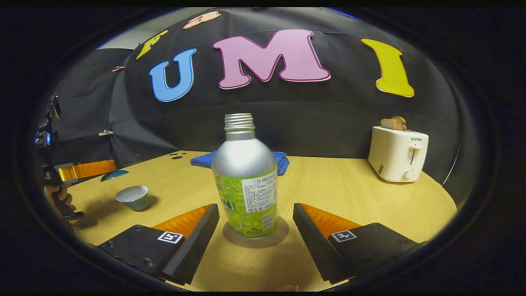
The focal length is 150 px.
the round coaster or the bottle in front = The bottle.
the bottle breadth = 65 mm.
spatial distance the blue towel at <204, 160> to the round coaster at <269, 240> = 409 mm.
